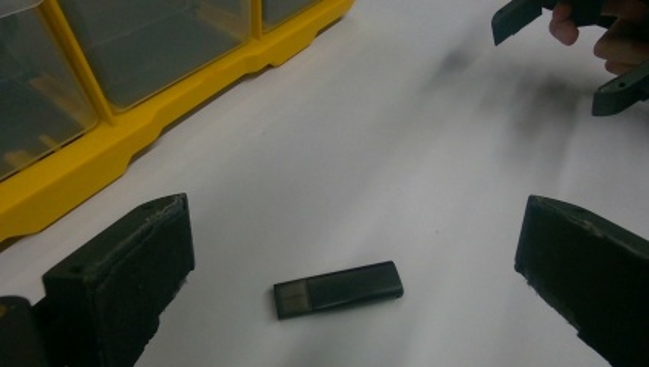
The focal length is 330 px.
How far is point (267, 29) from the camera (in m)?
0.254
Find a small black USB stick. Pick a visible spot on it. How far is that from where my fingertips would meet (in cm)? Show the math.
Where the fingertips would meet: at (354, 202), depth: about 11.2 cm
Small black USB stick: at (363, 285), depth: about 15.9 cm
Ahead = object depth - fingertip depth = 15.9 - 11.2 = 4.7 cm
Right of the fingertips: about 0.9 cm
Down from the fingertips: about 4.2 cm
Total distance = sqrt(ahead^2 + right^2 + down^2) = sqrt(4.7^2 + 0.9^2 + 4.2^2) = 6.4 cm
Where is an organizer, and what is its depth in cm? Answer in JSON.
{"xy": [114, 64], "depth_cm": 16.4}
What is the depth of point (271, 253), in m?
0.172
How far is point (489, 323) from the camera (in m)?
0.163
